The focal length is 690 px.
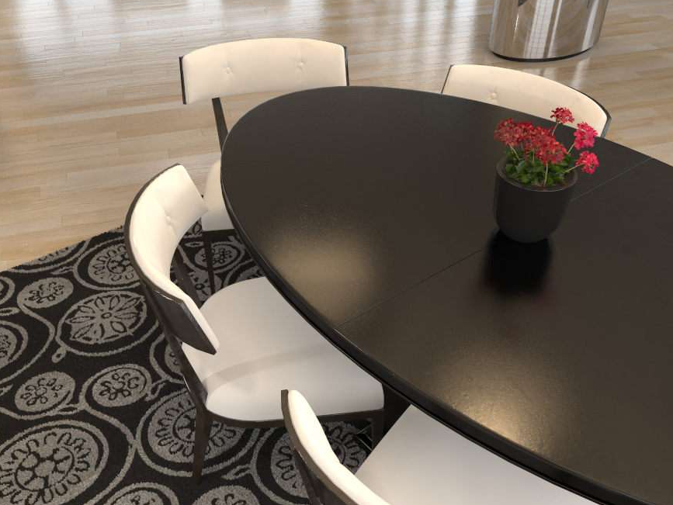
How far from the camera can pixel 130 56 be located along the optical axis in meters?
4.83

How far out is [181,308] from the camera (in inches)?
58.4

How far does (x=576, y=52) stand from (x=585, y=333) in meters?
3.82

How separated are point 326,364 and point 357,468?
0.43 metres

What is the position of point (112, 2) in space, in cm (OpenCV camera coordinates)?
(-180, -199, 577)

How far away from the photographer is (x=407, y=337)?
56.1 inches

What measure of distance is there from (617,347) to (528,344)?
0.60 ft

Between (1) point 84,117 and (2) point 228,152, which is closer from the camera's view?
(2) point 228,152

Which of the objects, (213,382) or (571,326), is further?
(213,382)

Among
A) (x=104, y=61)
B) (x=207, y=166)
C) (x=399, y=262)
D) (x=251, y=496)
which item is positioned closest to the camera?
(x=399, y=262)

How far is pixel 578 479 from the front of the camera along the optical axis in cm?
115

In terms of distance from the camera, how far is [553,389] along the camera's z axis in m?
1.31

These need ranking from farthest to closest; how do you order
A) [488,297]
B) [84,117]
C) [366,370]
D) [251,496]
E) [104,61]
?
[104,61] > [84,117] > [251,496] > [488,297] > [366,370]

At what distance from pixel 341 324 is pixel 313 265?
0.22m

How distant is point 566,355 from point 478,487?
37cm

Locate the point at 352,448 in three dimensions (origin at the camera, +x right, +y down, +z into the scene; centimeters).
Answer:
(5, 62, 210)

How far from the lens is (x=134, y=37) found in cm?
512

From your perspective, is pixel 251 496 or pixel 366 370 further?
pixel 251 496

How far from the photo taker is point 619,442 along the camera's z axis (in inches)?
47.3

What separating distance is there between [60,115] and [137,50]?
1.06m

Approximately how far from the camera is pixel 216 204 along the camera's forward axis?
249 cm

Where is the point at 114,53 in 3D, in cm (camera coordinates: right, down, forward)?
(-152, -136, 488)

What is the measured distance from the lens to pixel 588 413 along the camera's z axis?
1.26 m
